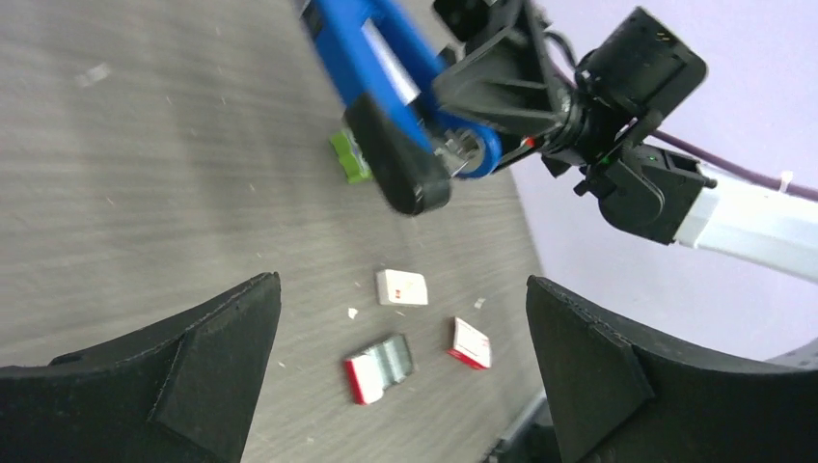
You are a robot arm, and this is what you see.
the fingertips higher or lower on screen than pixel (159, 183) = lower
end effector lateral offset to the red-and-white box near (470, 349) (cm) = 7.0 right
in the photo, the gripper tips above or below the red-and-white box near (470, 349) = above
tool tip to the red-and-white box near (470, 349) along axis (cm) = 11.4
